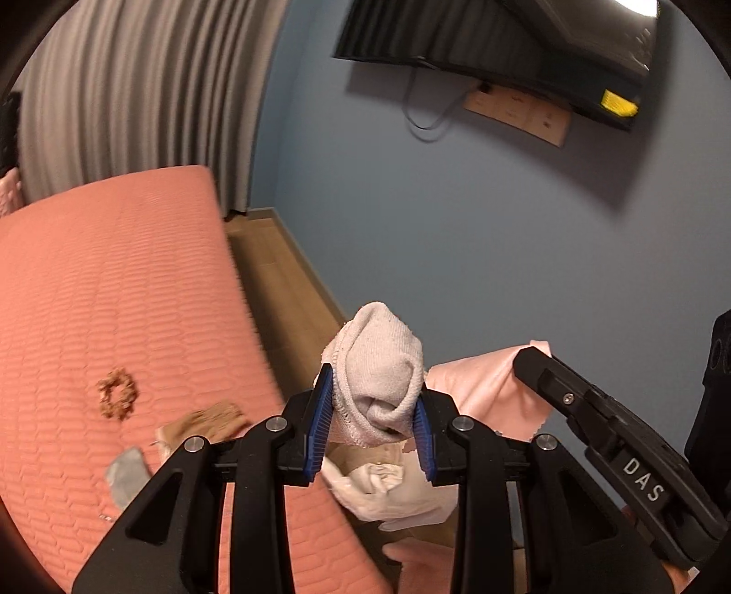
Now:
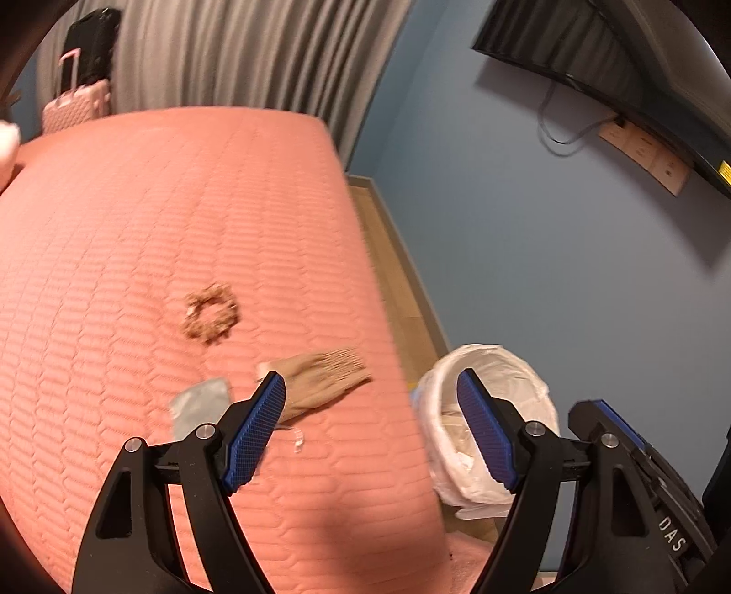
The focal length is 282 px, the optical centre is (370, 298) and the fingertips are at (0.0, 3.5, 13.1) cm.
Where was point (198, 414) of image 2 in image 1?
[126, 479]
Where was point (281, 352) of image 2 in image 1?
[173, 415]
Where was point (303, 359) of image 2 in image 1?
[184, 419]
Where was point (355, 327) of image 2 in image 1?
[231, 378]
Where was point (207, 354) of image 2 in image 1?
[122, 429]
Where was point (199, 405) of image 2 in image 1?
[124, 471]
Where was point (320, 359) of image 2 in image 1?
[198, 416]
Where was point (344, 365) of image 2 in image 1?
[221, 416]
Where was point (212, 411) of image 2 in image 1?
[134, 475]
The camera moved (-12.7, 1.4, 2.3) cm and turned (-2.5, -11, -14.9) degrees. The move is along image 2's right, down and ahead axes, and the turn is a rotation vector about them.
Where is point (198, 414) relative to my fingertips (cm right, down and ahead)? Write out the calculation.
In image 1: (126, 479)
Lens distortion: too large to triangulate
Depth by eye ~ 22.0 cm
Right of the camera ~ -16.8 cm
Down from the camera ~ 11.3 cm
Offset = (right, down, depth) - fingertips = (-16.8, 11.3, 22.0) - (0.0, 3.5, 13.1) = (-16.8, 7.8, 8.9) cm
Would closing now pinch that exact spot? no
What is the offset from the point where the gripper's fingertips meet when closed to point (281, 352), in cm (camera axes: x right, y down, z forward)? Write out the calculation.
In image 1: (173, 415)
Lens distortion: too large to triangulate
Depth by eye ~ 30.9 cm
Right of the camera ~ -10.3 cm
Down from the camera ~ 6.2 cm
Offset = (right, down, depth) - fingertips = (-10.3, 6.2, 30.9) - (0.0, 3.5, 13.1) = (-10.3, 2.7, 17.8) cm
Would closing now pinch that exact spot? no
